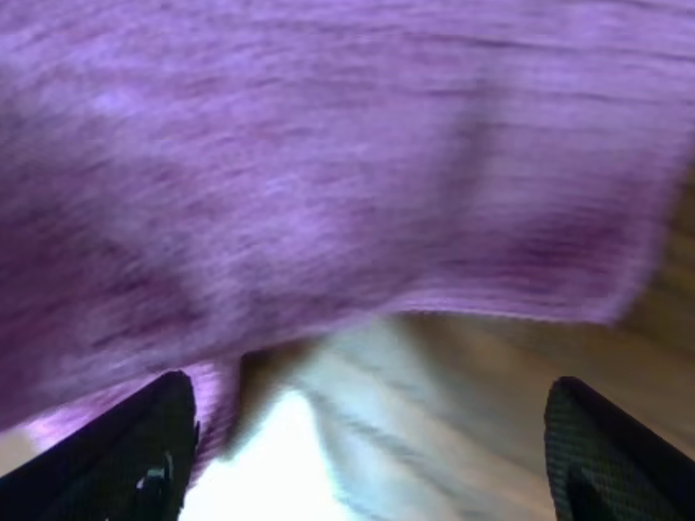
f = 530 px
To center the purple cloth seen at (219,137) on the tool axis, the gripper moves four centimetres to the left and three centimetres up.
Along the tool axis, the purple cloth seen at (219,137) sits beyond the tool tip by seven centimetres.
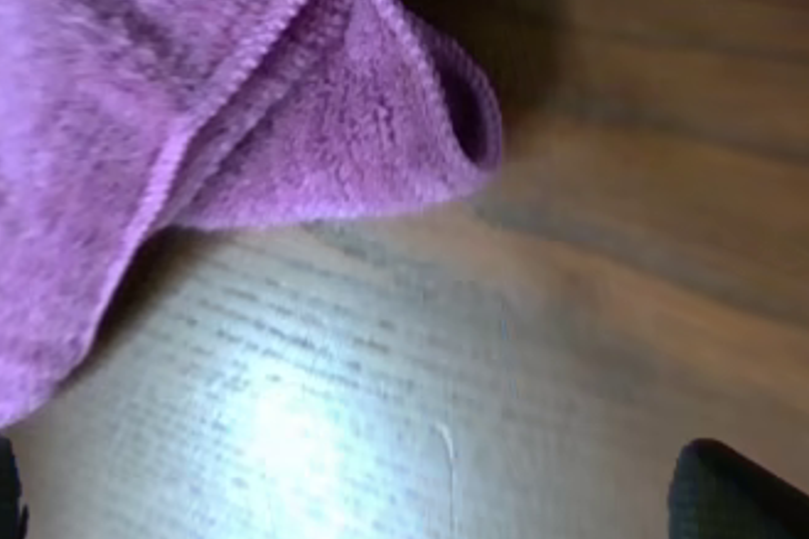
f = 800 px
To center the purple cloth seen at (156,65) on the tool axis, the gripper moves three centimetres to the left and four centimetres up.
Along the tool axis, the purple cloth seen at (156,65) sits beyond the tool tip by seven centimetres.
